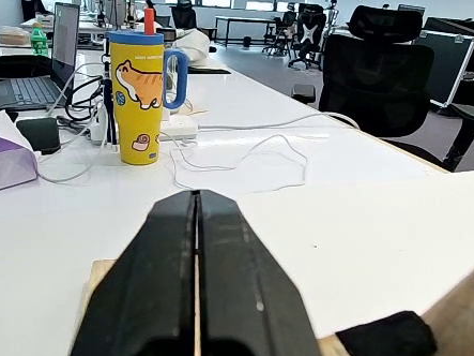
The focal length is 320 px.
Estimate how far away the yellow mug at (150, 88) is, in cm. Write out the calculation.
Physical size ≈ 20.6 cm
Endpoints: (148, 35), (155, 161)
Apparent size = sqrt((155 - 148)^2 + (161 - 35)^2) = 126 px
Distance = focal length * physical size / apparent size = 320 * 20.6 / 126 = 52.3 cm
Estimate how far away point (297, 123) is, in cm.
81.9
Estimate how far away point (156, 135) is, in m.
0.56
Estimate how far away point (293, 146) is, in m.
0.68
